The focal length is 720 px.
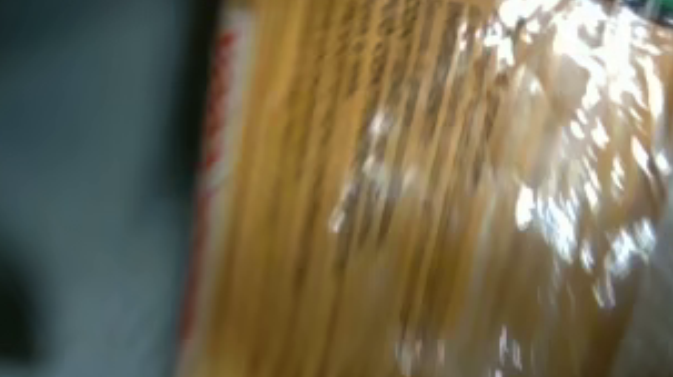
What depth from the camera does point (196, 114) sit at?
0.317 feet

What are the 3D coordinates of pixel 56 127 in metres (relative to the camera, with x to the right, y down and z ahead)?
(-0.036, -0.008, 0.095)

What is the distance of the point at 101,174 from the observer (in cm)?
9.8

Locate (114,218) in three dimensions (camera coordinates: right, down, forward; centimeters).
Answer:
(-3.0, 0.4, 10.0)

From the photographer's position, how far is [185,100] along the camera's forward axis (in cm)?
9.6

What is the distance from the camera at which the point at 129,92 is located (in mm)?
95

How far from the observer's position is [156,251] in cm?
10.2

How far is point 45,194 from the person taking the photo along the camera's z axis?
0.098 m

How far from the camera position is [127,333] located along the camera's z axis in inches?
4.14

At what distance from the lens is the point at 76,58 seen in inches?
3.67

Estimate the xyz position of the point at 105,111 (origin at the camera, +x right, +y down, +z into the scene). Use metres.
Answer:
(-0.030, -0.010, 0.096)

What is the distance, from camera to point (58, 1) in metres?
0.091

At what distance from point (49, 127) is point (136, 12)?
0.019 m
